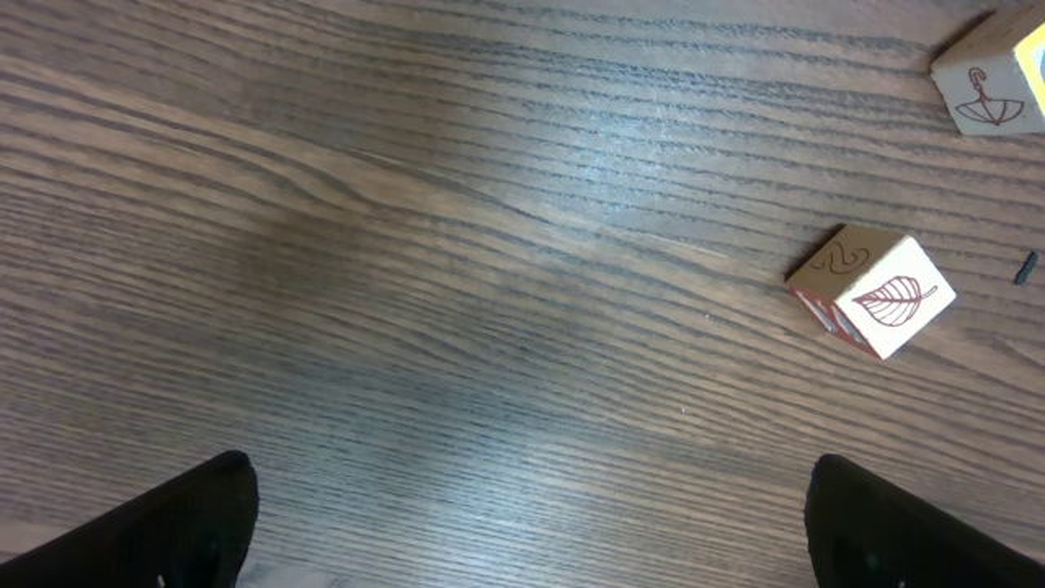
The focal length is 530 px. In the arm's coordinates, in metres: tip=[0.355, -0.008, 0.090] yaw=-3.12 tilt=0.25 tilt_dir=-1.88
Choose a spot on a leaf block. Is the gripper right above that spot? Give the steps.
Leaf block: pixel (882, 298)
Where the gripper would land: (499, 330)
Error right in the picture ≈ 0.119 m
Error up in the picture ≈ 0.017 m
Picture right, in the arm's axes = (cos(yaw), sin(yaw)) = (cos(-3.12), sin(-3.12)) = (-1.000, -0.022)
Picture up, in the arm's axes = (-sin(yaw), cos(yaw)) = (0.022, -1.000)
Move = error right × picture right + error up × picture up = 0.119 × (-1.000, -0.022) + 0.017 × (0.022, -1.000) = (-0.119, -0.020) m
Goal = tip + move = (0.355, -0.008) + (-0.119, -0.020) = (0.236, -0.028) m
Distance to move = √((-0.119)² + (-0.020)²) = 0.121 m
Lined up (within 0.02 m)? 0.121 ≥ 0.02, so no
